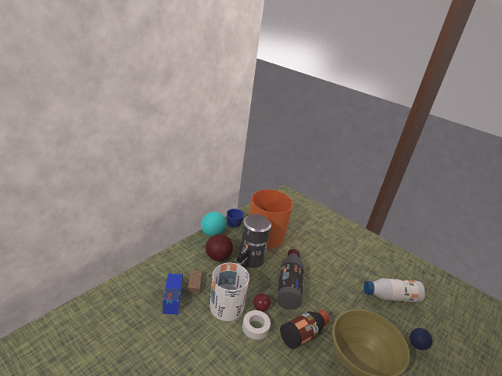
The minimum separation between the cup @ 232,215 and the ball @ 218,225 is 2 cm.
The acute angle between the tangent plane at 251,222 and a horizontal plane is 1°.
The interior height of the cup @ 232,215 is 3 cm.
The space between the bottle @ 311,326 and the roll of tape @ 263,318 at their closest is 2 cm.
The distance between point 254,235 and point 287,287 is 14 cm.
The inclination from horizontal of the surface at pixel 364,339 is 50°.
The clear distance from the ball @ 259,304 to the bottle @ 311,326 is 5 cm.
